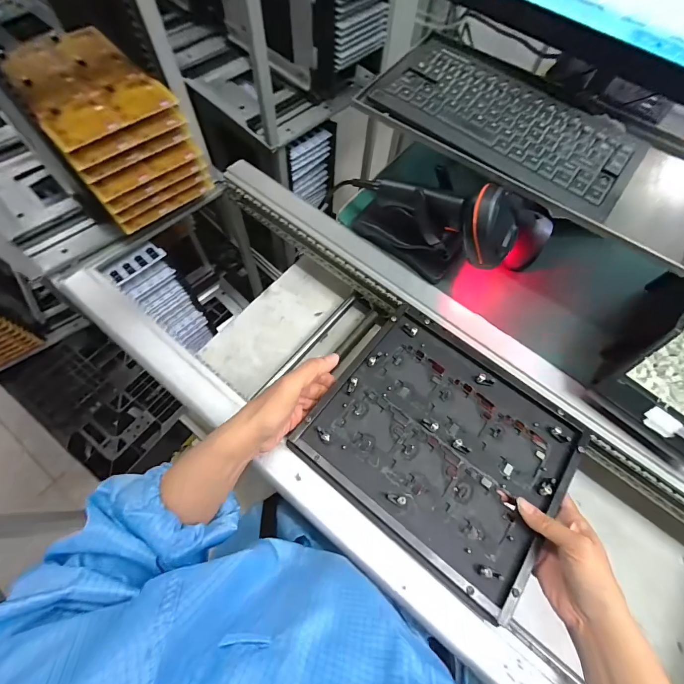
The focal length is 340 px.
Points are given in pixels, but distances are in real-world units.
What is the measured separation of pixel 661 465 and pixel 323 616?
1.379ft

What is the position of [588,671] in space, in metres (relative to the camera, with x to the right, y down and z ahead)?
(0.211, 0.282, 0.294)

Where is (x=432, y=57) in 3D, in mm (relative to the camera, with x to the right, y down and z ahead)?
(112, -353, 426)

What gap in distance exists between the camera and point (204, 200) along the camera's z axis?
56.1cm

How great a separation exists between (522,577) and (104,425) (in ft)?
3.36

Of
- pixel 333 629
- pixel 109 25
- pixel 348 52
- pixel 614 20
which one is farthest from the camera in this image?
pixel 348 52

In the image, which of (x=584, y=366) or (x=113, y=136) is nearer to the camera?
(x=113, y=136)

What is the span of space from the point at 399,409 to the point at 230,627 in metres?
0.26

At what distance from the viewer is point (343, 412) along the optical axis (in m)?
0.40

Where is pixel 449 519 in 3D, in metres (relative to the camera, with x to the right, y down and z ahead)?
(0.113, 0.186, 0.360)

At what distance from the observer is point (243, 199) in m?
0.57

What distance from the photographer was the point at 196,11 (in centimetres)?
72.4

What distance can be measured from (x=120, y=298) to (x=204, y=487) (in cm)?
29.1

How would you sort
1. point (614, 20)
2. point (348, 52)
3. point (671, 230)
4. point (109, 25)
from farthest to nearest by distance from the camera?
1. point (348, 52)
2. point (109, 25)
3. point (671, 230)
4. point (614, 20)

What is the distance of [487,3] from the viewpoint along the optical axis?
44.6cm

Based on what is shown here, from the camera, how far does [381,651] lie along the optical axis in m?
0.23

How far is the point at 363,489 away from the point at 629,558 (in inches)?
15.54

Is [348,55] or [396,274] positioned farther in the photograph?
[348,55]

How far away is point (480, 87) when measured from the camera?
16.04 inches

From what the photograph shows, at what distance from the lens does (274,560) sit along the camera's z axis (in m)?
0.32

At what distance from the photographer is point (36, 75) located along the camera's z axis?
0.41 metres

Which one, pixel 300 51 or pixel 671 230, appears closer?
pixel 671 230

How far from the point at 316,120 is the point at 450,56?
11.81 inches
